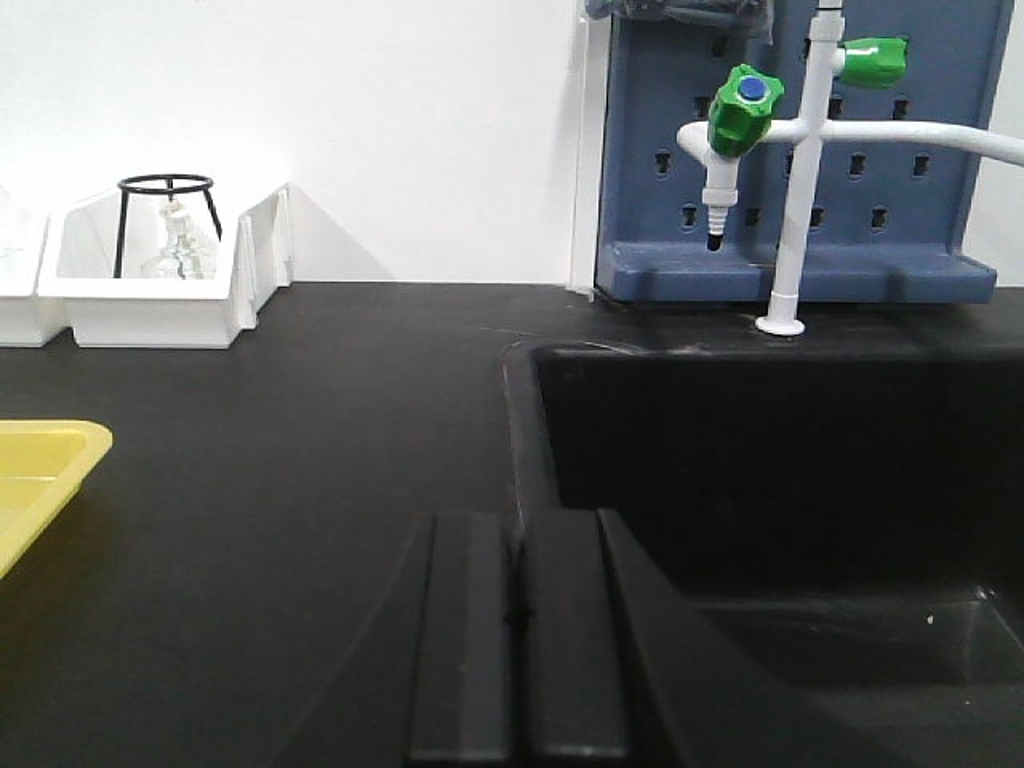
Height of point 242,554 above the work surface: 0 centimeters
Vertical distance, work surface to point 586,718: 18 centimeters
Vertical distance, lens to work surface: 25 centimeters
